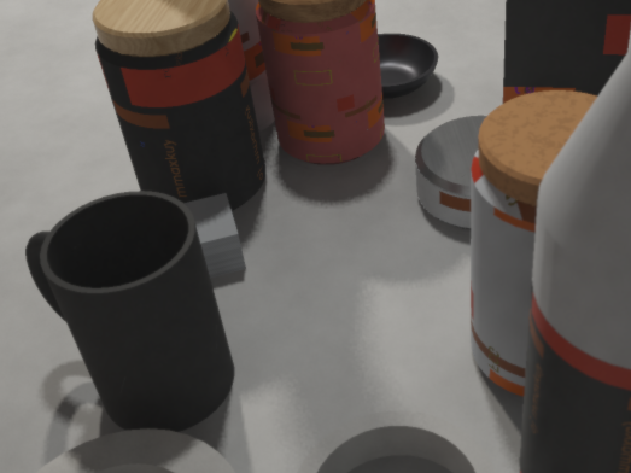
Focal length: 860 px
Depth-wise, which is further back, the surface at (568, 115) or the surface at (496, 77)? The surface at (496, 77).
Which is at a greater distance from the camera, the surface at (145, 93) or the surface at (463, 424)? The surface at (145, 93).
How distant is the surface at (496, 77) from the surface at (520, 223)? 0.335 m.
